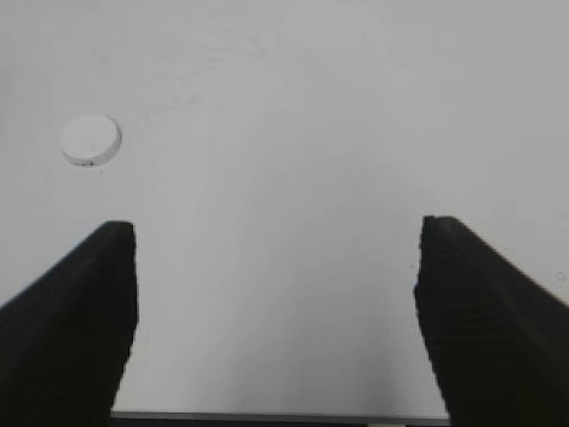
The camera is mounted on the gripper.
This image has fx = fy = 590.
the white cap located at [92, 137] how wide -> approximately 4 cm
